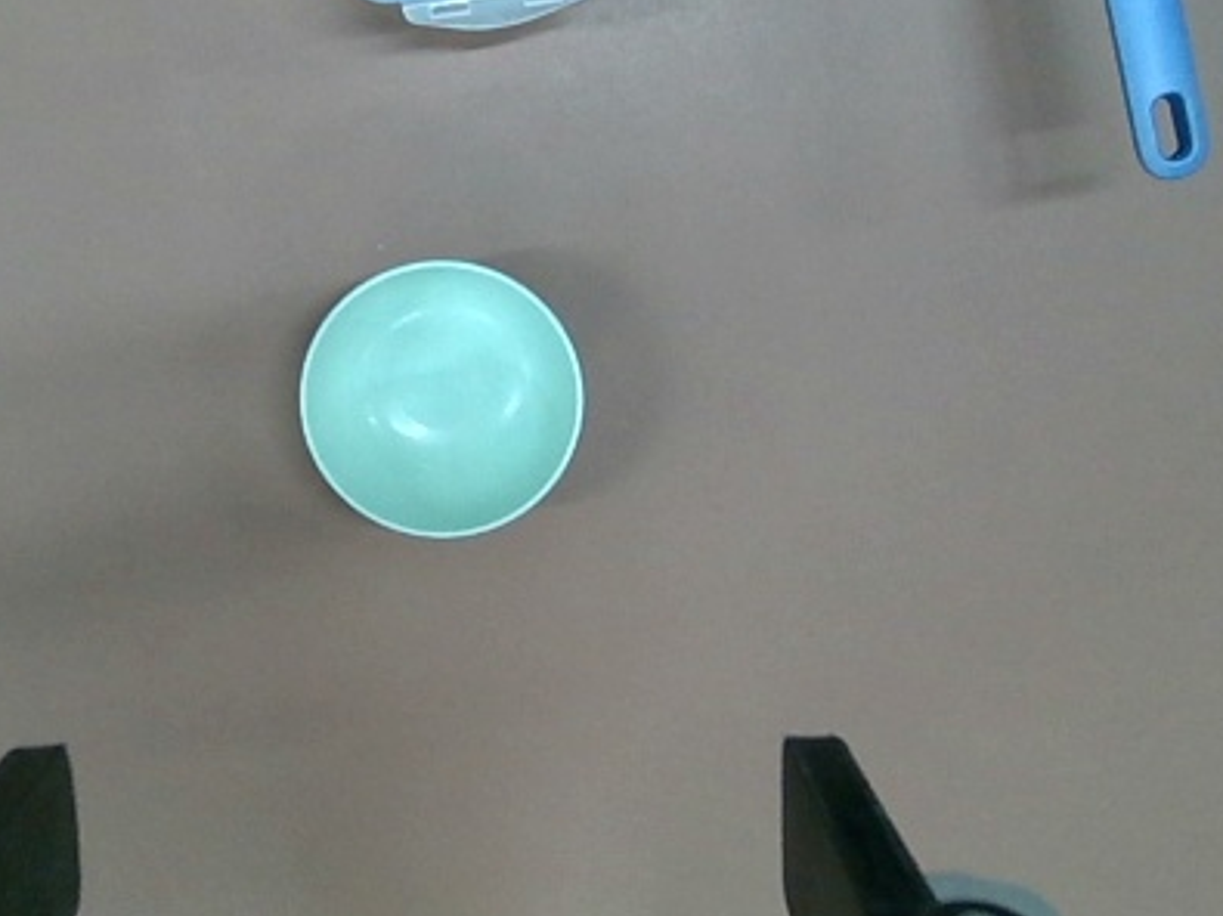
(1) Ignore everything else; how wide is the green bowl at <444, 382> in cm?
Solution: 13.8 cm
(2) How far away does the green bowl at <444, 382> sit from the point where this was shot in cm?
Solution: 60.9 cm
